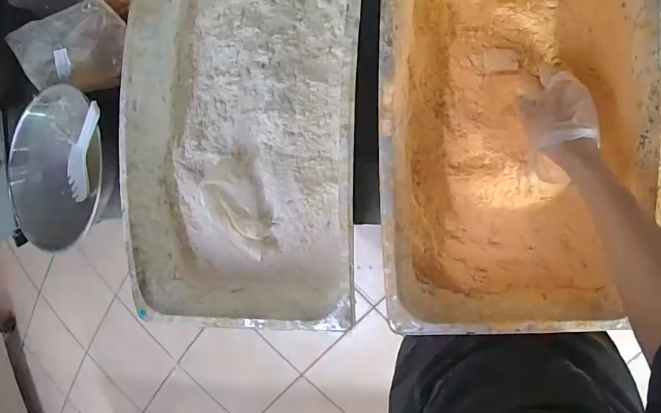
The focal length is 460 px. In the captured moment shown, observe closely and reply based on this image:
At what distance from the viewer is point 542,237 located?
1.848ft

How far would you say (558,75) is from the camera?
17.85 inches

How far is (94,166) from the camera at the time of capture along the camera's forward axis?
0.677 m

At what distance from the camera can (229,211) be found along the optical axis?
0.609m

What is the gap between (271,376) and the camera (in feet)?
5.322

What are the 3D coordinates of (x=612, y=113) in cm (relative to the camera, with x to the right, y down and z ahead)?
(35.6, -14.4, 51.7)

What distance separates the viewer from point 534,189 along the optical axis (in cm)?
55.1

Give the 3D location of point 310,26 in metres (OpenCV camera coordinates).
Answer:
(-0.042, -0.250, 0.603)

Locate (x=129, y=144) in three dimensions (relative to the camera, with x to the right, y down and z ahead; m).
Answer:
(-0.271, -0.094, 0.565)

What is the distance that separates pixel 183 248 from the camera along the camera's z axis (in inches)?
26.56

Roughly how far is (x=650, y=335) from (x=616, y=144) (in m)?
0.292

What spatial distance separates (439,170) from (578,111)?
0.655 ft

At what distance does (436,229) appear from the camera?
596mm

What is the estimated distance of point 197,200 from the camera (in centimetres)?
65.4
